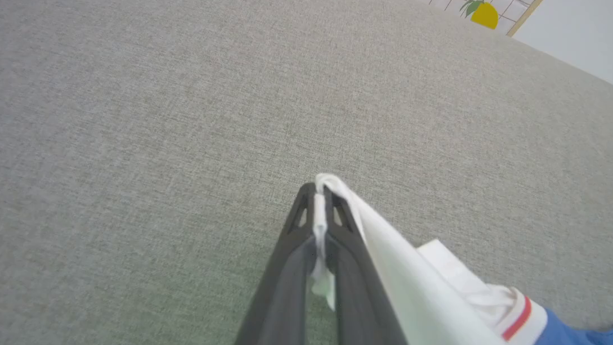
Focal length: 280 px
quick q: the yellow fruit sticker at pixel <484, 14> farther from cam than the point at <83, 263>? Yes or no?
yes
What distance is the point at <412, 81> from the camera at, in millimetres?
203 millimetres
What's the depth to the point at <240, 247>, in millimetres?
122 millimetres
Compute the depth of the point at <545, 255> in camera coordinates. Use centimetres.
15.0 centimetres
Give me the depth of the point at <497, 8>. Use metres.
0.655 metres
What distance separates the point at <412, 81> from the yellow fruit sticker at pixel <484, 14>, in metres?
0.681 metres
